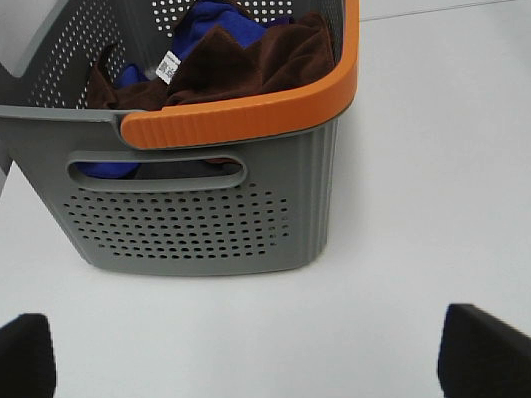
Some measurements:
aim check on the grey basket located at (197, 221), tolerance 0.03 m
no
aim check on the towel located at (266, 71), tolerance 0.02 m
no
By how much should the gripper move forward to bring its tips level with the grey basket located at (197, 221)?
0.241 m
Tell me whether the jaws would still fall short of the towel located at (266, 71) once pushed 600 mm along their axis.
no
